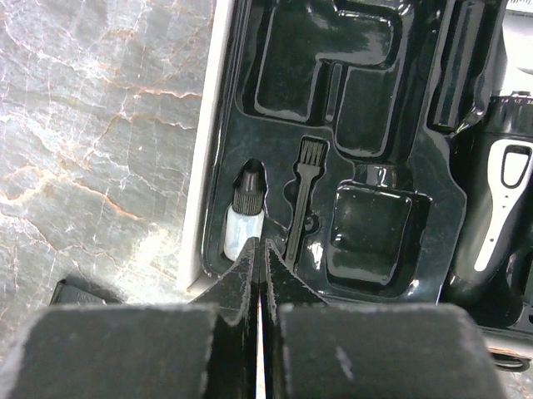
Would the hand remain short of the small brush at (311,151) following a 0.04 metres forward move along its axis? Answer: yep
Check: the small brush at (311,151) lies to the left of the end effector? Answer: nope
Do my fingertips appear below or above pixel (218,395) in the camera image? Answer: above
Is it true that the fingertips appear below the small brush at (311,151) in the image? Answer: yep
